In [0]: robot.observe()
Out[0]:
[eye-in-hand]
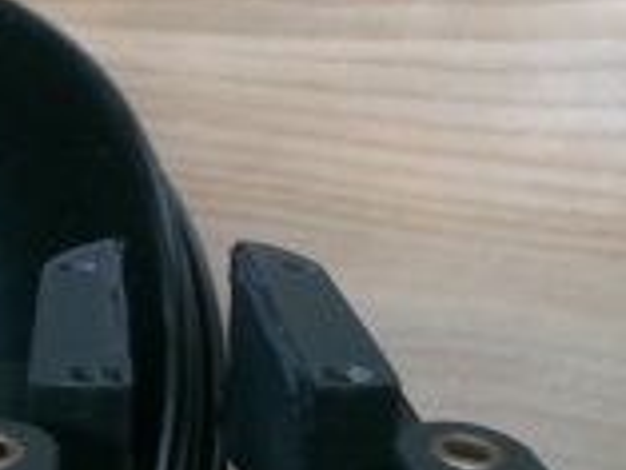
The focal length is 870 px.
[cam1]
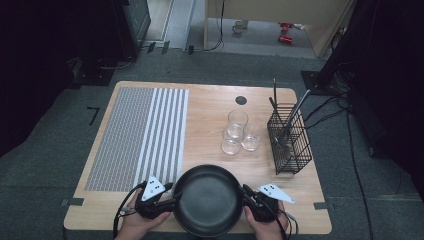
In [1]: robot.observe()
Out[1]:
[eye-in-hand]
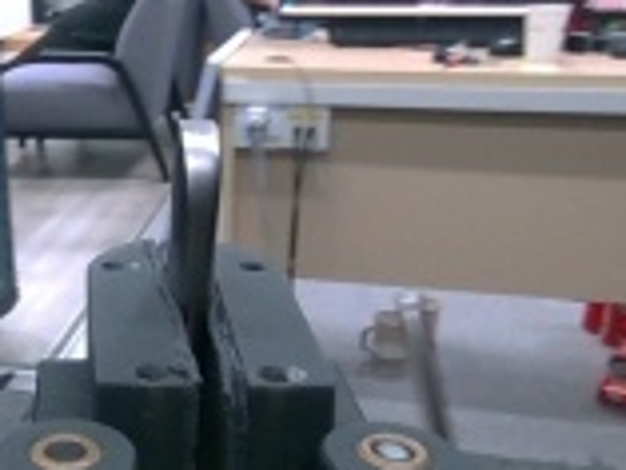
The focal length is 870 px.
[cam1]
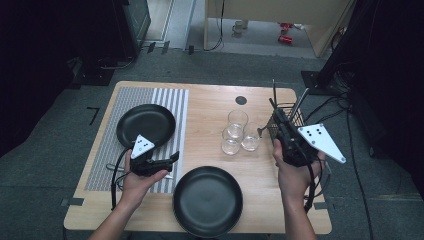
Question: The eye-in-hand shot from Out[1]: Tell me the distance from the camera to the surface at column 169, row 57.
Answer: About 352.1cm from the camera.

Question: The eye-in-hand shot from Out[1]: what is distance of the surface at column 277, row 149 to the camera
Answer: I'd estimate 163.9cm.

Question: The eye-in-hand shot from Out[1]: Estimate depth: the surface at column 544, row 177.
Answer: That's 165.5cm.

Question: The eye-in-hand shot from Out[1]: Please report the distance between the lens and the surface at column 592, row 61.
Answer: Depth: 173.2cm.

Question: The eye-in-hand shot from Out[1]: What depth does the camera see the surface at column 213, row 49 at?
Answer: Looks like 388.4cm.

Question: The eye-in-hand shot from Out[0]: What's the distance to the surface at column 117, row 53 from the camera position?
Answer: 21.4cm or so.

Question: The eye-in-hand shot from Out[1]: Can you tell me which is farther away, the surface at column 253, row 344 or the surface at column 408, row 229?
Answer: The surface at column 408, row 229 is farther.

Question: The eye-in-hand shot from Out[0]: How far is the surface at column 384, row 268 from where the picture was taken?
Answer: I'd estimate 16.8cm.

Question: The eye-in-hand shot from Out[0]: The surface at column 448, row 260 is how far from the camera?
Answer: Roughly 16.8cm.

